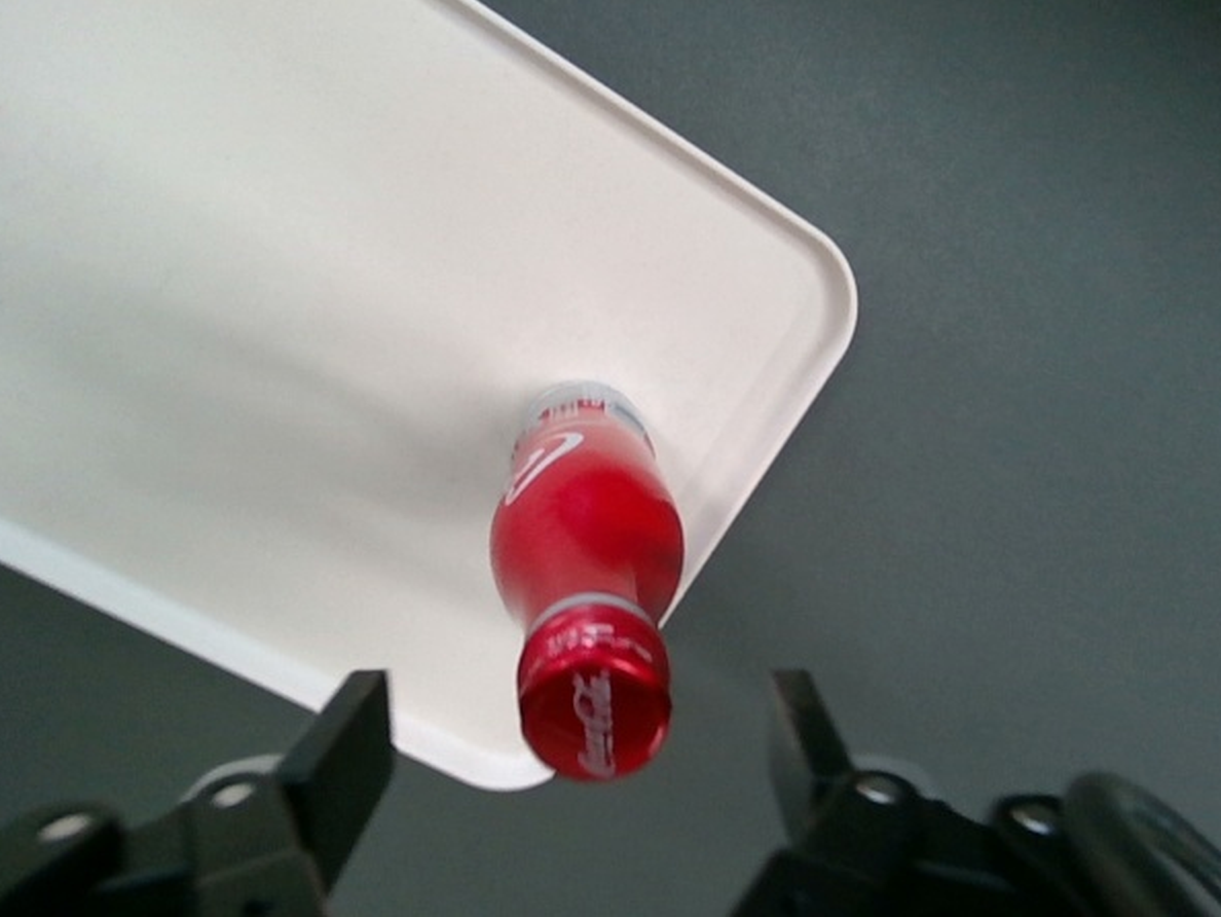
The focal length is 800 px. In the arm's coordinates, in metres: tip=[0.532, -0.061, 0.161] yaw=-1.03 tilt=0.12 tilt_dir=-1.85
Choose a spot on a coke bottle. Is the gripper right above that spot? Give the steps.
Coke bottle: at (584, 578)
Going straight down, the gripper lands at: (570, 696)
Error right in the image ≈ 0.004 m
Error up in the image ≈ 0.015 m
Image right, in the arm's axes = (cos(yaw), sin(yaw)) = (cos(-1.03), sin(-1.03)) = (0.515, -0.857)
Image up, in the arm's axes = (-sin(yaw), cos(yaw)) = (0.857, 0.515)
Move = error right · image right + error up · image up = 0.004 · (0.515, -0.857) + 0.015 · (0.857, 0.515) = (0.015, 0.004) m
Goal = tip + move = (0.532, -0.061) + (0.015, 0.004) = (0.547, -0.057) m
Distance to move = √(0.015² + 0.004²) = 0.016 m
Lined up (within 0.02 m)? 0.016 < 0.02, so yes
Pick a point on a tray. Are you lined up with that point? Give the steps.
Tray: at (220, 301)
Going straight down, the gripper lands at: (570, 696)
Error right in the image ≈ -0.121 m
Error up in the image ≈ 0.070 m
Image right, in the arm's axes = (cos(yaw), sin(yaw)) = (cos(-1.03), sin(-1.03)) = (0.515, -0.857)
Image up, in the arm's axes = (-sin(yaw), cos(yaw)) = (0.857, 0.515)
Move = error right · image right + error up · image up = -0.121 · (0.515, -0.857) + 0.070 · (0.857, 0.515) = (-0.002, 0.140) m
Goal = tip + move = (0.532, -0.061) + (-0.002, 0.140) = (0.530, 0.079) m
Distance to move = √((-0.002)² + 0.140²) = 0.140 m
Lined up (within 0.02 m)? 0.140 ≥ 0.02, so no
